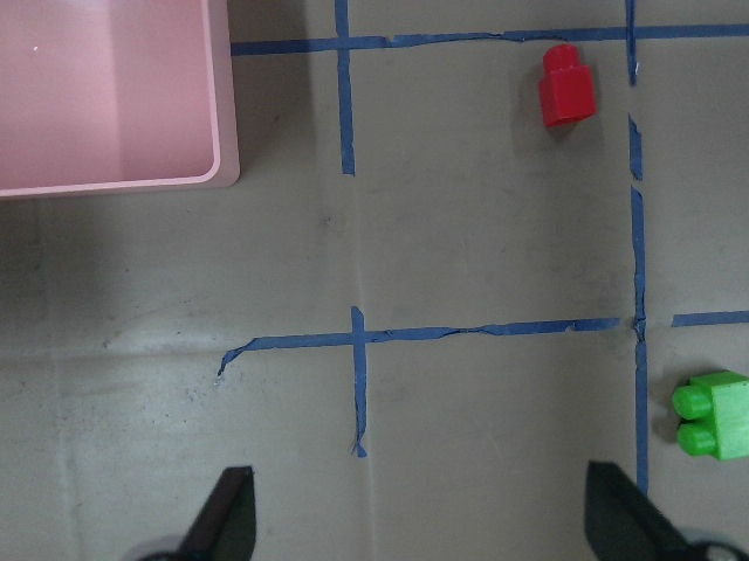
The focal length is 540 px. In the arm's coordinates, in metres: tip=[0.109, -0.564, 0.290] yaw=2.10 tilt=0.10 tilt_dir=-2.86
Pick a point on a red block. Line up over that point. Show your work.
Red block: pixel (565, 87)
Where the gripper would land: (384, 350)
Offset right in the picture ≈ 0.140 m
Offset up in the picture ≈ 0.205 m
Picture right, in the arm's axes = (cos(yaw), sin(yaw)) = (cos(2.10), sin(2.10)) = (-0.505, 0.863)
Picture up, in the arm's axes = (-sin(yaw), cos(yaw)) = (-0.863, -0.505)
Move = offset right * picture right + offset up * picture up = 0.140 * (-0.505, 0.863) + 0.205 * (-0.863, -0.505) = (-0.248, 0.017) m
Goal = tip + move = (0.109, -0.564) + (-0.248, 0.017) = (-0.139, -0.547) m
Distance to move = sqrt((-0.248)^2 + 0.017^2) = 0.249 m
Lined up already (within 0.02 m)? 0.249 >= 0.02, so no
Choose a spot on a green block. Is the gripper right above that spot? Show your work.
Green block: pixel (710, 415)
Where the gripper would land: (384, 350)
Offset right in the picture ≈ 0.263 m
Offset up in the picture ≈ -0.054 m
Picture right, in the arm's axes = (cos(yaw), sin(yaw)) = (cos(2.10), sin(2.10)) = (-0.505, 0.863)
Picture up, in the arm's axes = (-sin(yaw), cos(yaw)) = (-0.863, -0.505)
Move = offset right * picture right + offset up * picture up = 0.263 * (-0.505, 0.863) + (-0.054) * (-0.863, -0.505) = (-0.086, 0.254) m
Goal = tip + move = (0.109, -0.564) + (-0.086, 0.254) = (0.023, -0.310) m
Distance to move = sqrt((-0.086)^2 + 0.254^2) = 0.268 m
Lined up (within 0.02 m)? 0.268 >= 0.02, so no
